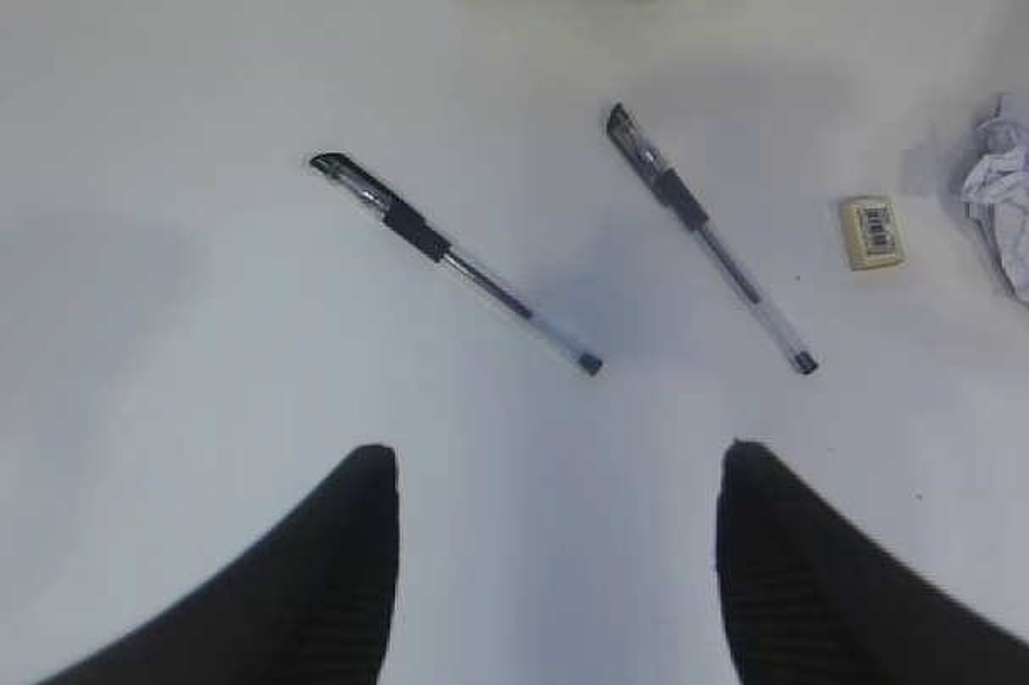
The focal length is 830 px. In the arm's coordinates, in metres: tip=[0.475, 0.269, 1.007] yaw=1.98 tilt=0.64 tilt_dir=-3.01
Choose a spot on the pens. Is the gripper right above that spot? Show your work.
Pens: pixel (453, 260)
Where the gripper would land: (435, 493)
Gap right in the image ≈ 0.003 m
Gap up in the image ≈ 0.097 m
Image right, in the arm's axes = (cos(yaw), sin(yaw)) = (cos(1.98), sin(1.98)) = (-0.398, 0.917)
Image up, in the arm's axes = (-sin(yaw), cos(yaw)) = (-0.917, -0.398)
Move = gap right × image right + gap up × image up = 0.003 × (-0.398, 0.917) + 0.097 × (-0.917, -0.398) = (-0.090, -0.036) m
Goal = tip + move = (0.475, 0.269) + (-0.090, -0.036) = (0.385, 0.233) m
Length of the move = √((-0.090)² + (-0.036)²) = 0.097 m
Lined up (within 0.02 m)? 0.097 ≥ 0.02, so no
